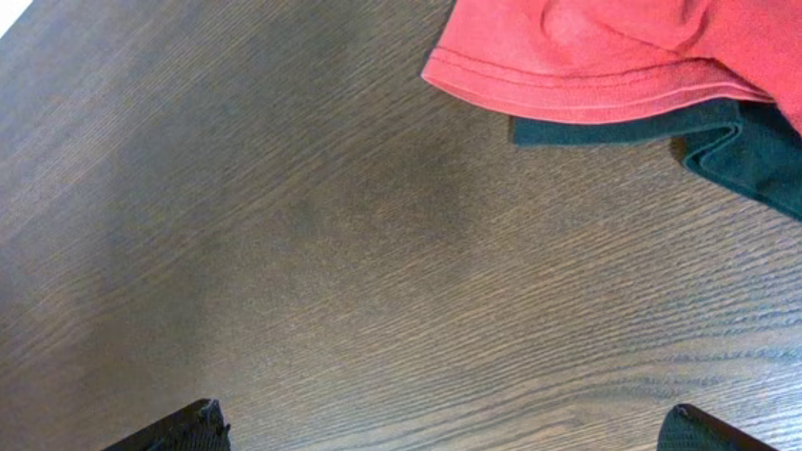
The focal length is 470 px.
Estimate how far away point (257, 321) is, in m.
0.29
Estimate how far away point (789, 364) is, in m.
0.19
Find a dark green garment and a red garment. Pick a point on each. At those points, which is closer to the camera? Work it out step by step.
Dark green garment: at (748, 152), depth ≈ 18.7 cm
Red garment: at (527, 59), depth ≈ 21.6 cm
Compare the depths: 18.7 < 21.6
Closer to the camera: dark green garment
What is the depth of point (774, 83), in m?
0.17
